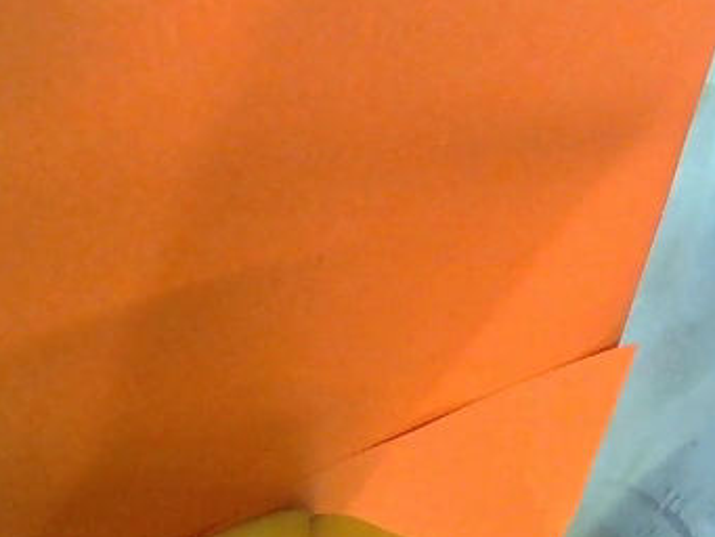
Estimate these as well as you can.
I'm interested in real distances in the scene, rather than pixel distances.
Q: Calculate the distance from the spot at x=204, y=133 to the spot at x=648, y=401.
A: 12.6 cm.
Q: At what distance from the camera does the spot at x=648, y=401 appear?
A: 16.3 cm.
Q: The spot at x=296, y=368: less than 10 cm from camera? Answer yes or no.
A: Yes.
